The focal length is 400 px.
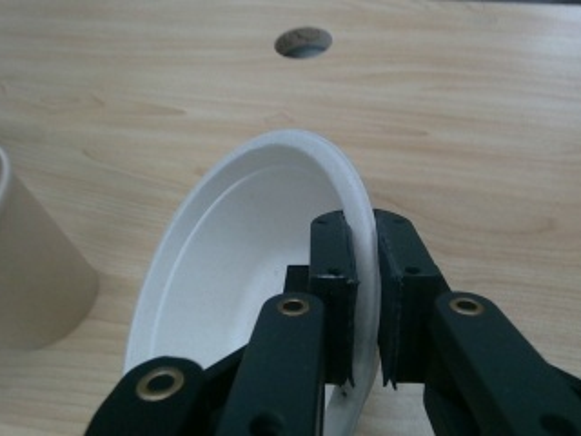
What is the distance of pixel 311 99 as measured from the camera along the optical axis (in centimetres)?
29.7

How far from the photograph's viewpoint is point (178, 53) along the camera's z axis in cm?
36.1

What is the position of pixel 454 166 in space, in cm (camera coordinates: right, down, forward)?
(10.3, -3.2, 23.9)

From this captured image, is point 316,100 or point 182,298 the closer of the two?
point 182,298

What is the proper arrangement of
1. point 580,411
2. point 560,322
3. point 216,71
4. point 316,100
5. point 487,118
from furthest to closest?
1. point 216,71
2. point 316,100
3. point 487,118
4. point 560,322
5. point 580,411

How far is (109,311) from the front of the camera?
0.715 ft

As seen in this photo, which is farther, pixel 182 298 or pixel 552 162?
pixel 552 162

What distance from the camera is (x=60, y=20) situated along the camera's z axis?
432 mm

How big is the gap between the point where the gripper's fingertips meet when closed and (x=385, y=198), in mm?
129

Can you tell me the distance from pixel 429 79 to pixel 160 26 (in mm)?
267

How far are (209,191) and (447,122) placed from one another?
0.554 feet

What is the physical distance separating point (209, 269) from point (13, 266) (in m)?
0.077

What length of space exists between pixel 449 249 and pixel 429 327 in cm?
14.8

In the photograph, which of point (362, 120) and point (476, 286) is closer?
point (476, 286)

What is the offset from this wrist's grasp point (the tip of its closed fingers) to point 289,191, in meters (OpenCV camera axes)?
(-0.018, -0.018, 0.069)

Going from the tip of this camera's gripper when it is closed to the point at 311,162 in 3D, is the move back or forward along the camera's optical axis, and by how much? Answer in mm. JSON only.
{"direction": "forward", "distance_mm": 48}

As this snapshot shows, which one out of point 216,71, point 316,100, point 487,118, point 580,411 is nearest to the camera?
point 580,411

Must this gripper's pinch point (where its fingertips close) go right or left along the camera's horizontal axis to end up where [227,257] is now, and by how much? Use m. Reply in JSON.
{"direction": "left", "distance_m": 0.048}

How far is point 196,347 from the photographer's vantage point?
18.1cm

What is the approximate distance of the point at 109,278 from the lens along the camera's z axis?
9.07 inches

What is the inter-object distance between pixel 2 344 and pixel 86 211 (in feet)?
0.294

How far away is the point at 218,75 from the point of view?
1.091 feet

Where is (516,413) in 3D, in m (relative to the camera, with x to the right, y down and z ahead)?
(0.028, 0.024, 0.046)

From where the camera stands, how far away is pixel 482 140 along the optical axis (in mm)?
248

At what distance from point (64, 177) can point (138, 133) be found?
58 millimetres

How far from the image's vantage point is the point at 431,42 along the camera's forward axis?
0.319 m

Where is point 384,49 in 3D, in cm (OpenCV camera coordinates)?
(7.8, -14.0, 32.1)
